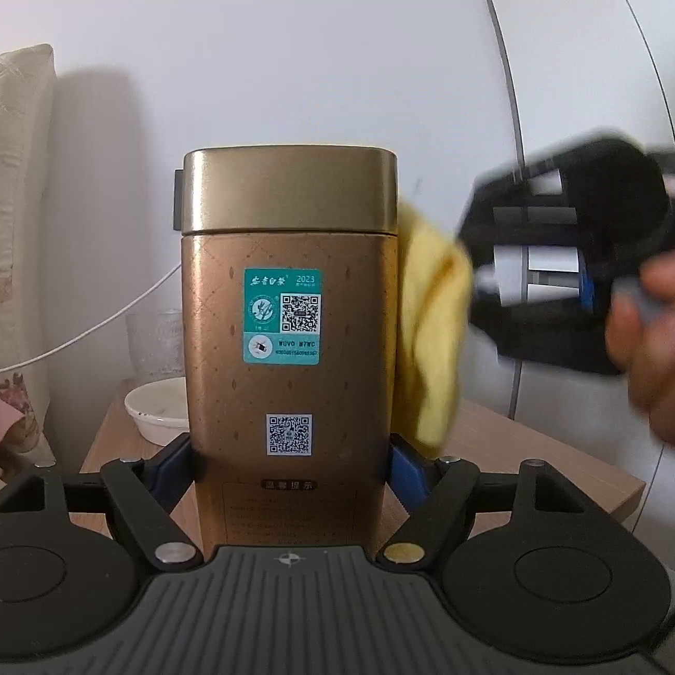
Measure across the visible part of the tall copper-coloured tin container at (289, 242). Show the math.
Real span ≈ 6.1 cm
Edges: (185, 351), (395, 346)
Span in pixels = √((395 − 185)² + (351 − 346)²) = 210 px
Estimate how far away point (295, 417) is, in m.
0.110
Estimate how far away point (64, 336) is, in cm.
46.8
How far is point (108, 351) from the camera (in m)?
0.498
